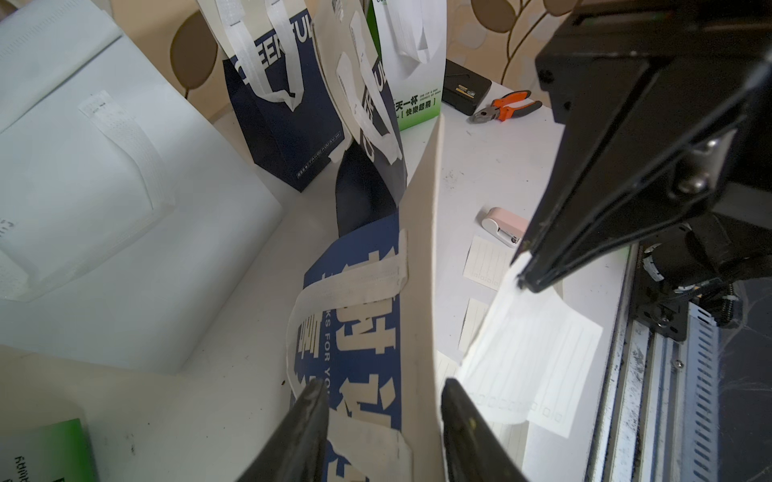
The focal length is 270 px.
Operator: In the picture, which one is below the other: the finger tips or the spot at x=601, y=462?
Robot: The spot at x=601, y=462.
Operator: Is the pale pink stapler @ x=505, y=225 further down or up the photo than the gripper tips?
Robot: Up.
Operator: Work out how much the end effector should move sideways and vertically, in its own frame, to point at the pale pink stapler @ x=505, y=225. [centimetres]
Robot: Right by 17.8 centimetres, then down by 7.3 centimetres.
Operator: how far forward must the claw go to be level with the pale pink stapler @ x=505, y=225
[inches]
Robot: 11.9 inches.
